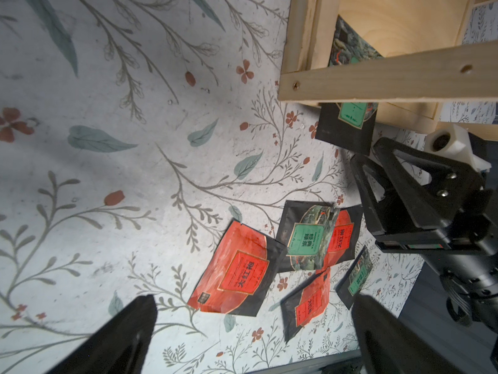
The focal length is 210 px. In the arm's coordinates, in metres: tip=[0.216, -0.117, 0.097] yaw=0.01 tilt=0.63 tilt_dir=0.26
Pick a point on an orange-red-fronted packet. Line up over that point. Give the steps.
Orange-red-fronted packet: at (232, 287)
Where the gripper would land: (188, 226)
Gap right in the image ~ 0.034 m
Gap up in the image ~ -0.069 m
Image right, in the arm's axes = (cos(yaw), sin(yaw)) = (cos(0.01), sin(0.01)) = (1.000, 0.010)
Image up, in the arm's axes = (-sin(yaw), cos(yaw)) = (-0.010, 1.000)
Move = gap right * image right + gap up * image up = 0.034 * (1.000, 0.010) + (-0.069) * (-0.010, 1.000) = (0.035, -0.069) m
Goal = tip + move = (0.216, -0.117) + (0.035, -0.069) = (0.251, -0.186) m
Distance to move = sqrt(0.035**2 + (-0.069)**2) = 0.077 m
Lined up before the move (within 0.02 m)? 0.077 >= 0.02, so no
